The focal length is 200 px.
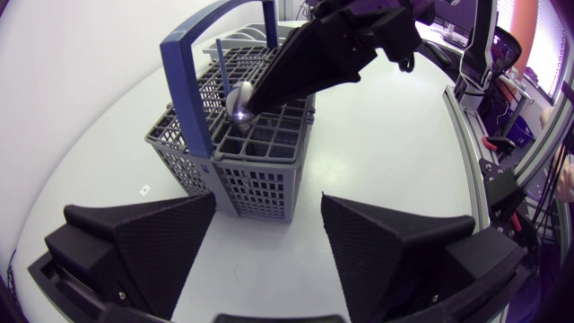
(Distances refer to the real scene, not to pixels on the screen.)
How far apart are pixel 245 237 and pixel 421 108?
1.451 ft

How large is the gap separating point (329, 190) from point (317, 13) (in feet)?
0.681

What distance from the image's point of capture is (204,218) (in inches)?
3.69

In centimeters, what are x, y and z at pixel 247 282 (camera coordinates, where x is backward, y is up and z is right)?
(-18.2, -14.6, -3.3)

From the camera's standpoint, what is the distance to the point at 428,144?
30.3 centimetres

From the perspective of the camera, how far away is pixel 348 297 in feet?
0.211

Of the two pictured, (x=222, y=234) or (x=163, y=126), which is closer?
(x=163, y=126)

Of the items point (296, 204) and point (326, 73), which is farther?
point (296, 204)

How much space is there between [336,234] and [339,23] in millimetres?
122

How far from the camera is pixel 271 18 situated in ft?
0.789

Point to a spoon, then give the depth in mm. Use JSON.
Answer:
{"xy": [239, 99], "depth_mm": 155}

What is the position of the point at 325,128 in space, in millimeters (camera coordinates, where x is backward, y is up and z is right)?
(-336, 30, 78)

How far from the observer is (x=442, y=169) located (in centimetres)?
26.5

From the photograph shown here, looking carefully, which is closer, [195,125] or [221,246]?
[195,125]

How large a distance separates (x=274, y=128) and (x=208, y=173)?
6.7 cm

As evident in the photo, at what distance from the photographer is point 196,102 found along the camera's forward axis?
0.121 meters

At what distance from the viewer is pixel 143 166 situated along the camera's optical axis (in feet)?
0.965

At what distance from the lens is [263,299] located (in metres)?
0.169
